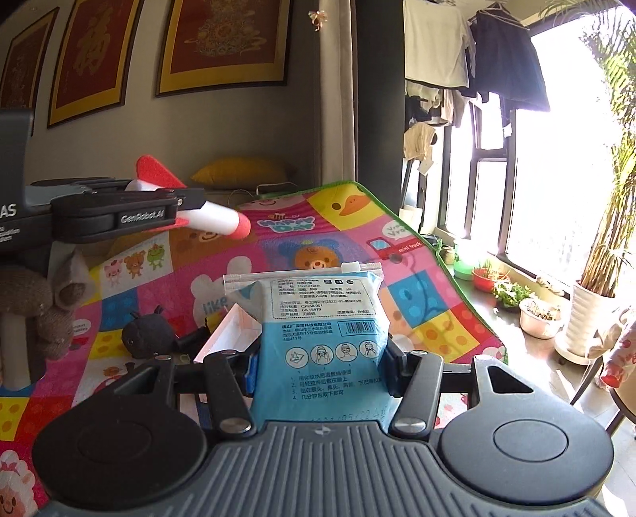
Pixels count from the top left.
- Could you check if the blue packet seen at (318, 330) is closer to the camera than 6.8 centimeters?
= No.
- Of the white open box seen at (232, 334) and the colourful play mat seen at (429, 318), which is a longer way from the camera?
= colourful play mat
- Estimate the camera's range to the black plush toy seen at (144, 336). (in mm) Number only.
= 382
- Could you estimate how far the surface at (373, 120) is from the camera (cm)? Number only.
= 102.9
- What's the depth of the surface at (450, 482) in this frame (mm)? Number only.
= 39
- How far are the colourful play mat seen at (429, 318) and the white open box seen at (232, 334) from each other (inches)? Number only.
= 14.4
